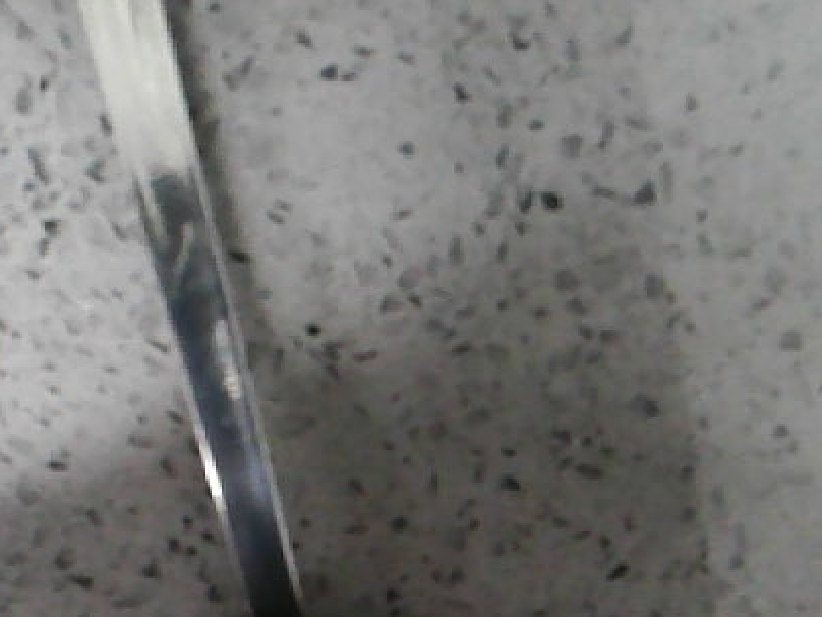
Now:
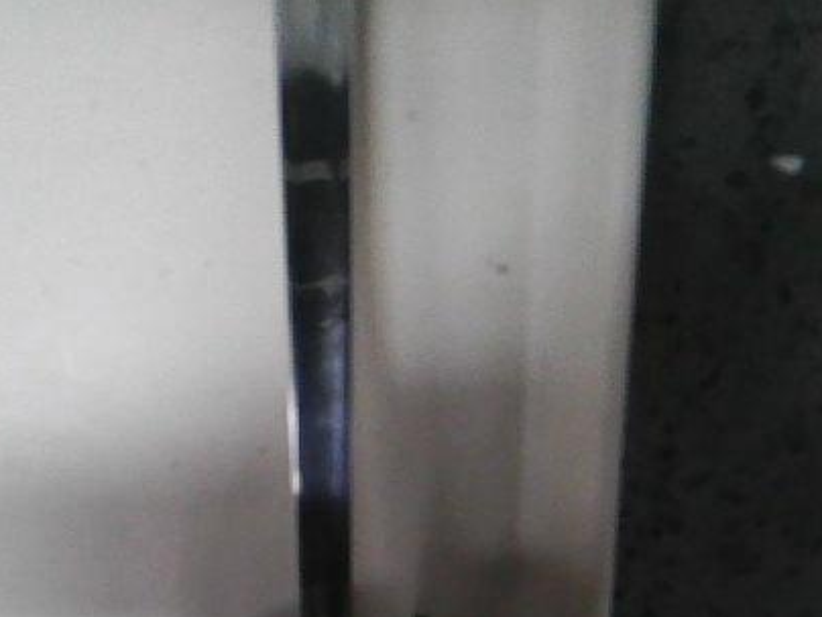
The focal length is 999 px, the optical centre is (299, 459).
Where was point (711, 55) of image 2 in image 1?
out of view
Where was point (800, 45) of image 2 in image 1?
out of view
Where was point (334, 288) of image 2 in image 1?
moved
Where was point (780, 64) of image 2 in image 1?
out of view
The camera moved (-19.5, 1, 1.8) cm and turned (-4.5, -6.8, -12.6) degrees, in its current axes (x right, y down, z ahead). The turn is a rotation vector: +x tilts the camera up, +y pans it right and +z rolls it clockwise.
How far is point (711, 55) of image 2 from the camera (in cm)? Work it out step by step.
Match in image 1: out of view, so can't triangulate
Depth ≈ 10.7 cm
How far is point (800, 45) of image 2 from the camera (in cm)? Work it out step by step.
Match in image 1: out of view, so can't triangulate
Depth ≈ 10.6 cm
